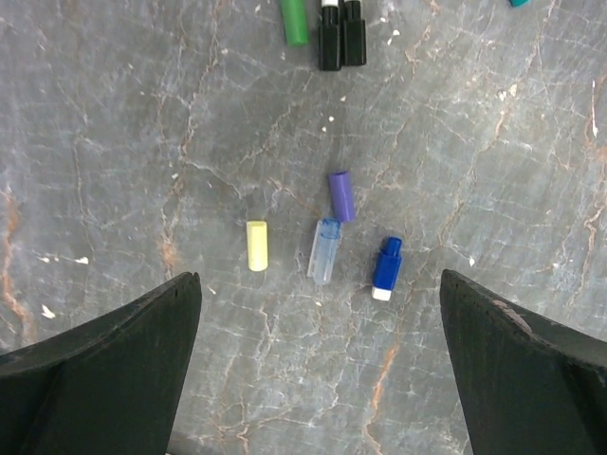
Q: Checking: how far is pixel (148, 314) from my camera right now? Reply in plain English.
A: Along the camera's viewing axis, pixel (148, 314) is 106 mm out.
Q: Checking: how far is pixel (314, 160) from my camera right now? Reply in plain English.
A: Along the camera's viewing axis, pixel (314, 160) is 253 mm out.
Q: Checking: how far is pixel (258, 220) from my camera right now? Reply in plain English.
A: Along the camera's viewing axis, pixel (258, 220) is 264 mm out.
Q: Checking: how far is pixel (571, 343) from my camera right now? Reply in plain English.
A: Along the camera's viewing axis, pixel (571, 343) is 80 mm out.
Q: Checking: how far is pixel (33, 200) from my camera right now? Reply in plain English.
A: Along the camera's viewing axis, pixel (33, 200) is 264 mm out.
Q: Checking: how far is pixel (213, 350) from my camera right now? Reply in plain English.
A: Along the camera's viewing axis, pixel (213, 350) is 290 mm out.
